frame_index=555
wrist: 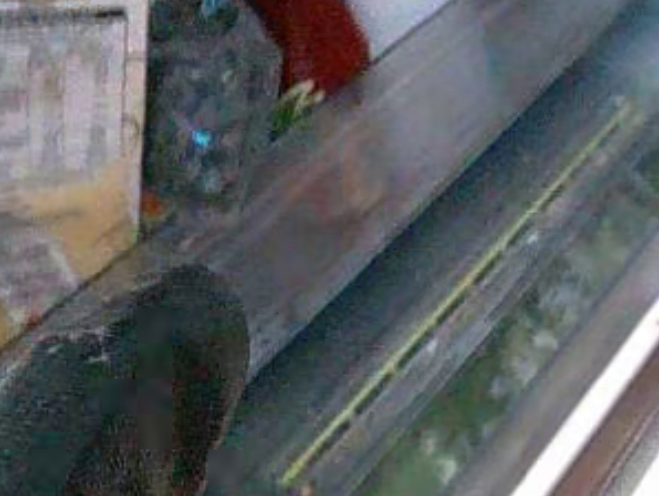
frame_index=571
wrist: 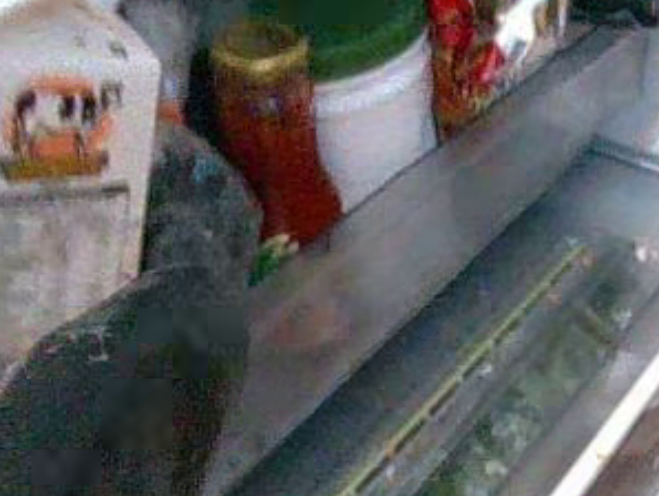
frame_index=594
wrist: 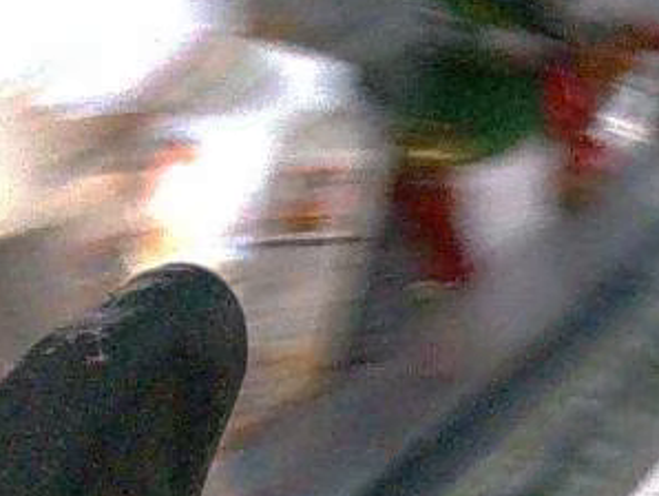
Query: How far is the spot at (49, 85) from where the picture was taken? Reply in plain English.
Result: 0.327 m from the camera.
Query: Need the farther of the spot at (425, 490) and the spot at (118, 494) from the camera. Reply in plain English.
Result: The spot at (425, 490) is further.
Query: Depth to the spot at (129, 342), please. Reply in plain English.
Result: The spot at (129, 342) sits about 0.081 m away.
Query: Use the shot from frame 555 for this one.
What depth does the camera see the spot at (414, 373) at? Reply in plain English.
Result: 0.401 m or so.
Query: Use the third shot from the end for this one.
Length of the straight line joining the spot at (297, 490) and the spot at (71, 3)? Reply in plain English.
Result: That's roughly 0.209 m.
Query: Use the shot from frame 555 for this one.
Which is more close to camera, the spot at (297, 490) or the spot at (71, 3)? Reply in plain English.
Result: Looks like the spot at (71, 3).
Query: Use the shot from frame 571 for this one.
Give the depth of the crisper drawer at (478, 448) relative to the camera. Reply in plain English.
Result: Maybe 0.457 m.
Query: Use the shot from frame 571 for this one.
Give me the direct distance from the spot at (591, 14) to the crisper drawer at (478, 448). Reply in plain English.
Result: 0.242 m
